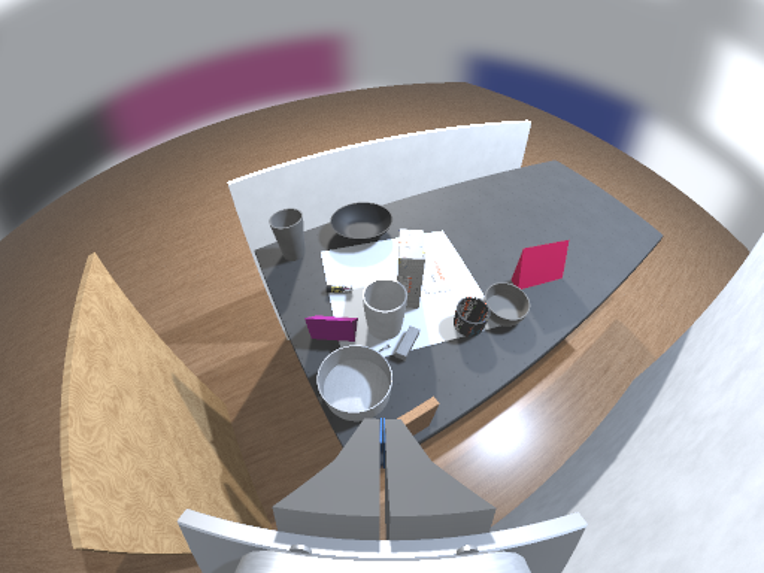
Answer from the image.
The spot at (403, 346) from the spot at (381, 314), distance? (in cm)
7.7 centimeters

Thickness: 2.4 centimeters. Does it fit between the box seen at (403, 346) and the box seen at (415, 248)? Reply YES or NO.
YES

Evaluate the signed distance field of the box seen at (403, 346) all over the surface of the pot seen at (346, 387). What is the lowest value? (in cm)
3.2 centimeters

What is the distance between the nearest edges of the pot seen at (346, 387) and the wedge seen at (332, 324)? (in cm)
3.6 centimeters

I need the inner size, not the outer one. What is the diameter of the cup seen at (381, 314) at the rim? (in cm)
6.4 centimeters

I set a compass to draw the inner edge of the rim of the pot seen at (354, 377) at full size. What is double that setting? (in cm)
10.6 centimeters

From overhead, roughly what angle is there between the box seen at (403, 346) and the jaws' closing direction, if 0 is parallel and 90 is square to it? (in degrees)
64 deg

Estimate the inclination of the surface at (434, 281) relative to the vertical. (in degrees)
90 deg

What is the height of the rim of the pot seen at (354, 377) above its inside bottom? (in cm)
3.9 centimeters

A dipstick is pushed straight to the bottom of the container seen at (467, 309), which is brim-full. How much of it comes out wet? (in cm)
3.9 centimeters

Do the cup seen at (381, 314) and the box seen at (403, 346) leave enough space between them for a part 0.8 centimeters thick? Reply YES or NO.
YES

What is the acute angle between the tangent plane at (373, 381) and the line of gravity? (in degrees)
90 deg

